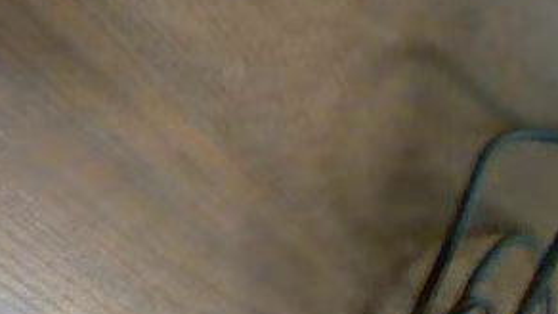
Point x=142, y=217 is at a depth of 5.4 inches.
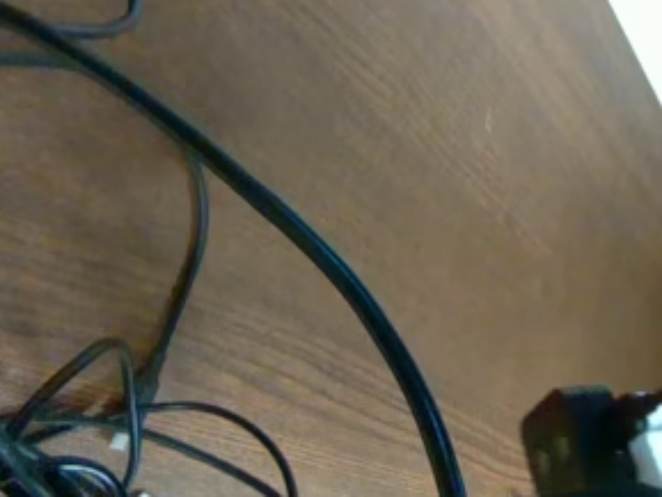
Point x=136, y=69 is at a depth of 12.2 inches.
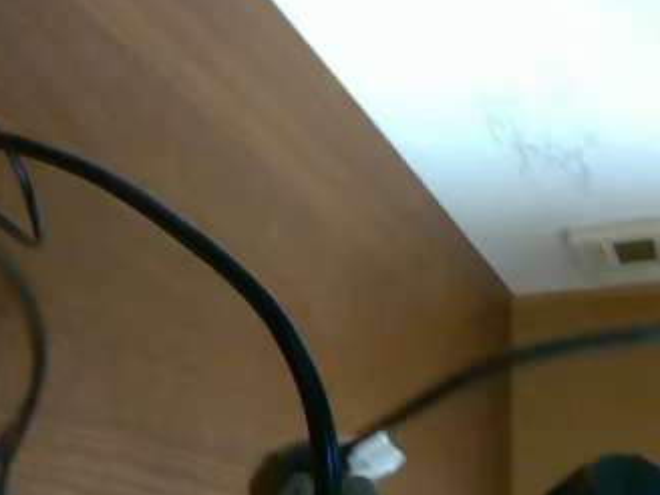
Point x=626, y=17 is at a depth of 21.4 inches.
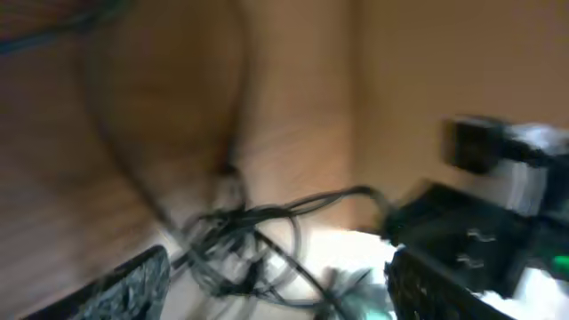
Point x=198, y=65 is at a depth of 7.0 inches.
